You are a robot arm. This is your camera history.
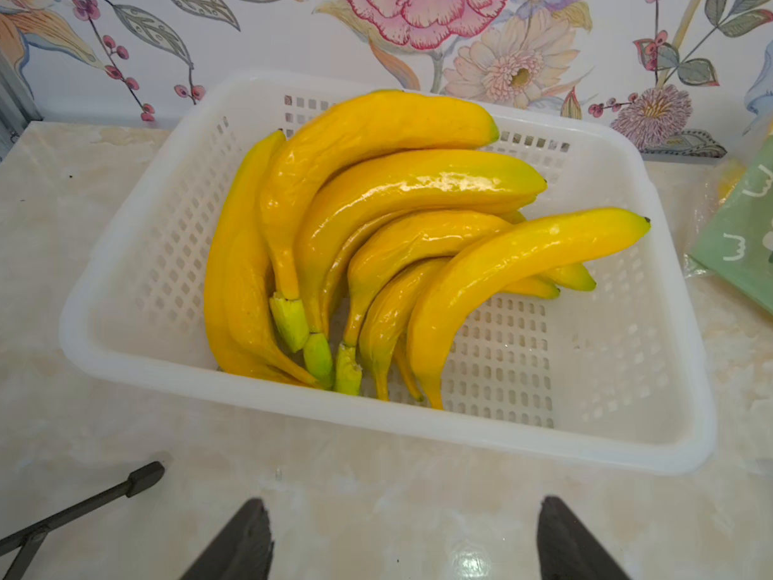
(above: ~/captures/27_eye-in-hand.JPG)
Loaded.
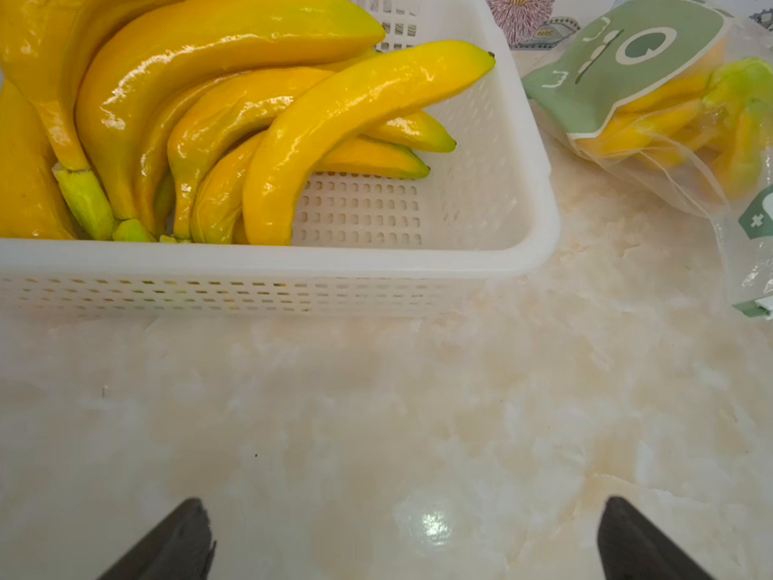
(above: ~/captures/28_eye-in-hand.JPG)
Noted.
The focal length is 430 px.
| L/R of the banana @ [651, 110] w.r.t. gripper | right |
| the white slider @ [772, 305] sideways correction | 224 mm right |
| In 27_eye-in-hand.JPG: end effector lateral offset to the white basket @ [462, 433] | 27 mm right |
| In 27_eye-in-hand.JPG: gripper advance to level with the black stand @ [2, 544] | 65 mm |
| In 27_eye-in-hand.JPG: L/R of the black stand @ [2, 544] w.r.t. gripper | left |
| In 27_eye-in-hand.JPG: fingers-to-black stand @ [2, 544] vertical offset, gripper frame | 107 mm down |
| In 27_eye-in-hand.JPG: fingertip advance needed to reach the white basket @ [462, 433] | 90 mm |
